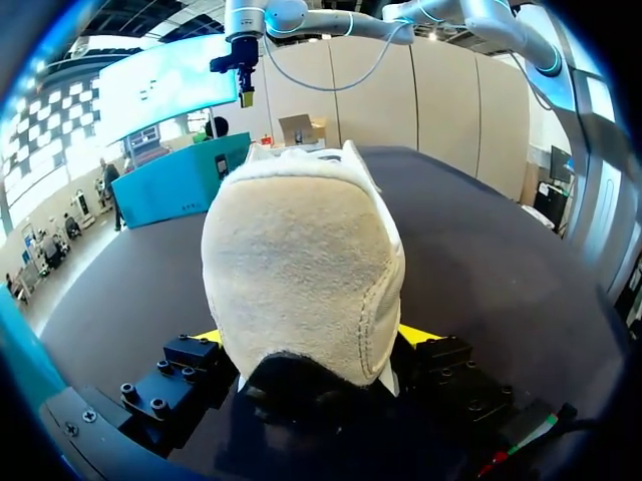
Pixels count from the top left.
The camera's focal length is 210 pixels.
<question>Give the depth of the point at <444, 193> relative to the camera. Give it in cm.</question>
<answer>Around 34.5 cm.</answer>
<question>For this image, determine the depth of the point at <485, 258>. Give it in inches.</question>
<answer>I'd estimate 7.3 in.</answer>
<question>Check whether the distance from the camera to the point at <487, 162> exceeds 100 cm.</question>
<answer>yes</answer>
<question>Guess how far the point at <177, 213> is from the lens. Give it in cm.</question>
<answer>Depth: 38.4 cm.</answer>
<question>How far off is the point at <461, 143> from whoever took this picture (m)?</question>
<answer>Estimated at 1.715 m.</answer>
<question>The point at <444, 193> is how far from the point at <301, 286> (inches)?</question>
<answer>Around 15.6 in.</answer>
